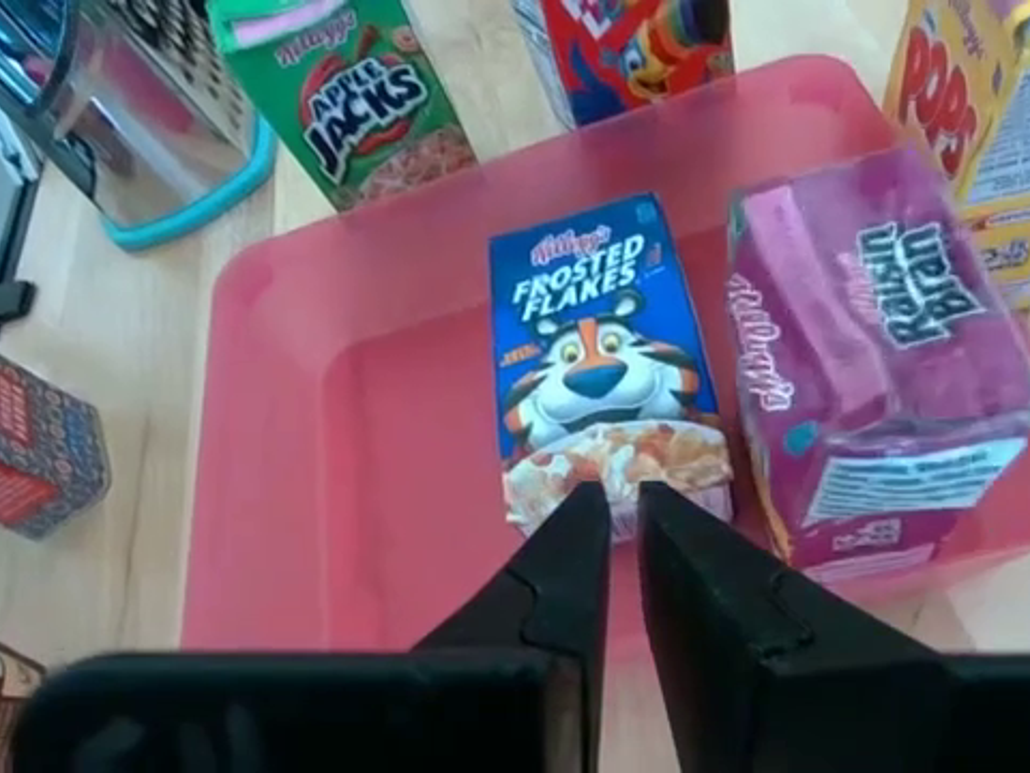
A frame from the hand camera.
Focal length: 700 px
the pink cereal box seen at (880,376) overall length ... 0.10m
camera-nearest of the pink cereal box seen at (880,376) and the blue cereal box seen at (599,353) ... The pink cereal box
